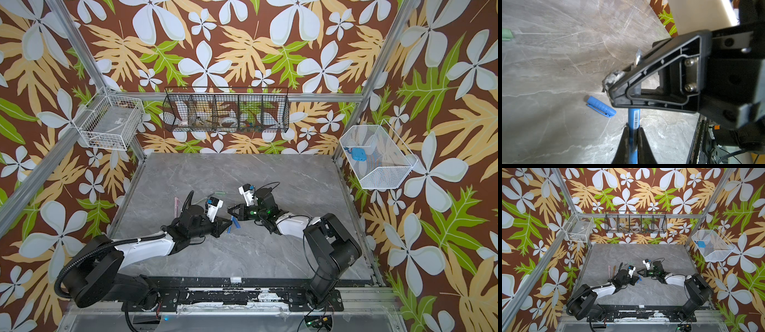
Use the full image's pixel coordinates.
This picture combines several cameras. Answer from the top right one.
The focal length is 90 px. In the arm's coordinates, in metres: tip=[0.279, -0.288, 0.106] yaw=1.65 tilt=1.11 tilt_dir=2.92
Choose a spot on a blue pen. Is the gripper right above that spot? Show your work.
Blue pen: pixel (633, 117)
Spot straight below the gripper: (632, 134)
Error right in the picture ~ -0.005 m
Error up in the picture ~ 0.012 m
Picture right, in the arm's axes = (cos(yaw), sin(yaw)) = (cos(1.65), sin(1.65)) = (-0.079, 0.997)
Picture up, in the arm's axes = (-sin(yaw), cos(yaw)) = (-0.997, -0.079)
Move = error right * picture right + error up * picture up = -0.005 * (-0.079, 0.997) + 0.012 * (-0.997, -0.079) = (-0.012, -0.006) m
Target = tip + move = (0.279, -0.288) + (-0.012, -0.006) = (0.267, -0.294) m
Distance to move = sqrt((-0.012)**2 + (-0.006)**2) = 0.013 m
Lined up (within 0.02 m)? 0.013 < 0.02, so yes
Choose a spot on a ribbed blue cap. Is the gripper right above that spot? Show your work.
Ribbed blue cap: pixel (601, 106)
Spot straight below the gripper: (632, 134)
Error right in the picture ~ -0.015 m
Error up in the picture ~ 0.047 m
Picture right, in the arm's axes = (cos(yaw), sin(yaw)) = (cos(1.65), sin(1.65)) = (-0.079, 0.997)
Picture up, in the arm's axes = (-sin(yaw), cos(yaw)) = (-0.997, -0.079)
Move = error right * picture right + error up * picture up = -0.015 * (-0.079, 0.997) + 0.047 * (-0.997, -0.079) = (-0.046, -0.019) m
Target = tip + move = (0.279, -0.288) + (-0.046, -0.019) = (0.233, -0.307) m
Distance to move = sqrt((-0.046)**2 + (-0.019)**2) = 0.050 m
Lined up (within 0.02 m)? 0.050 >= 0.02, so no
